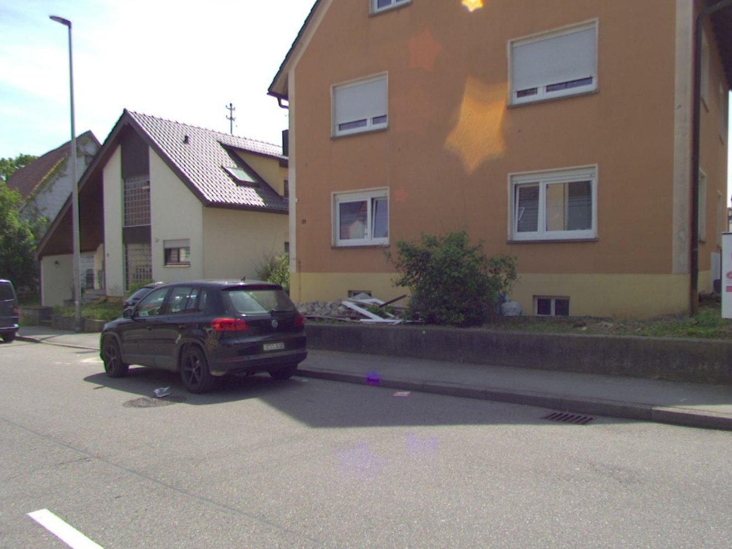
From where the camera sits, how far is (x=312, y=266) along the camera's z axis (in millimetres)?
15398

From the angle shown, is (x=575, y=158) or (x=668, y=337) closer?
(x=668, y=337)

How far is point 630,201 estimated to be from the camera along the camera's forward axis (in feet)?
34.4

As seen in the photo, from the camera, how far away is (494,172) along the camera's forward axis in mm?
12127

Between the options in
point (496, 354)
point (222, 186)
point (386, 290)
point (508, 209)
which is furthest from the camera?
point (222, 186)

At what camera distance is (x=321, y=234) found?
15.2 m

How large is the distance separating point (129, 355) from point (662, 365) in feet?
26.6

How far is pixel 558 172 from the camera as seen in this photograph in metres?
11.4

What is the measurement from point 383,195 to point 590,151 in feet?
16.6

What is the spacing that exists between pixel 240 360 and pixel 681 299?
7.83 metres

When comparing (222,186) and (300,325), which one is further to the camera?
(222,186)

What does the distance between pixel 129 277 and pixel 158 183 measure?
182 inches

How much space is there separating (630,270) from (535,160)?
9.48ft

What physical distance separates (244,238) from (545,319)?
14534 mm

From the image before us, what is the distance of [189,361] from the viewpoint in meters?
8.27

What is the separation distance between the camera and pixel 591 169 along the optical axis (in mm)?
11000

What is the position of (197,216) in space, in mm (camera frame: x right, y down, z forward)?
(-6216, -2070, 20874)

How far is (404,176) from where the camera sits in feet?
44.4

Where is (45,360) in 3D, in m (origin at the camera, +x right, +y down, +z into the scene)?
(-7.36, 1.91, 13.09)

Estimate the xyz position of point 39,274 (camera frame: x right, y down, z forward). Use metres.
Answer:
(-19.51, -0.01, 34.07)

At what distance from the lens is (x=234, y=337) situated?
7916mm

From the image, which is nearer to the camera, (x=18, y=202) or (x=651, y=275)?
(x=651, y=275)

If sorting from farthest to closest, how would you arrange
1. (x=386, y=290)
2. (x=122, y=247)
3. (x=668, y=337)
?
(x=122, y=247) → (x=386, y=290) → (x=668, y=337)
